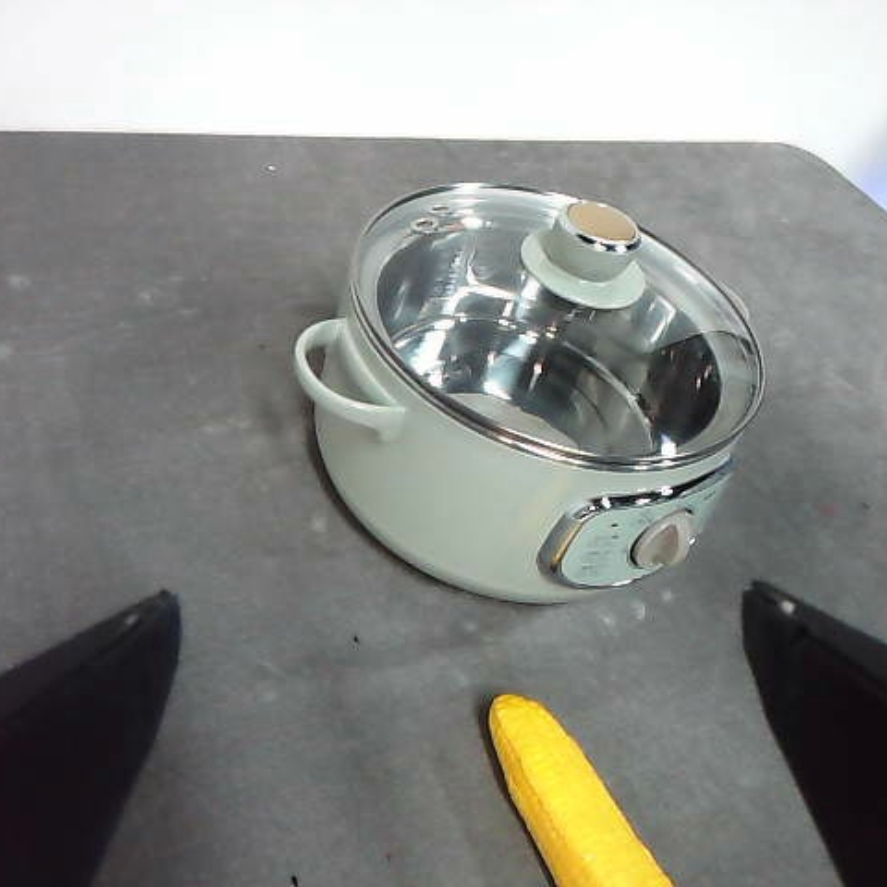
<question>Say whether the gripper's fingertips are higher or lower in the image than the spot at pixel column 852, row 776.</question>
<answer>Higher</answer>
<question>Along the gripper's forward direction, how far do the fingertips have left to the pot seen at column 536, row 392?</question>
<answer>43.3 cm</answer>
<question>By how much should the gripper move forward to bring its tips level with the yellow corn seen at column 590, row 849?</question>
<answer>15.8 cm</answer>
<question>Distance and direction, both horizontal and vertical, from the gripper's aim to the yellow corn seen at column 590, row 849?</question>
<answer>Right 5.4 cm, then down 21.2 cm</answer>
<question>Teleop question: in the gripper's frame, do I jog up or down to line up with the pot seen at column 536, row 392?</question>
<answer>Down</answer>
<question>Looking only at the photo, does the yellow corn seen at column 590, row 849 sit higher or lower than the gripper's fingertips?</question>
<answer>Lower</answer>
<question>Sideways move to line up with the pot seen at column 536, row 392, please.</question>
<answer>Right 5.1 cm</answer>
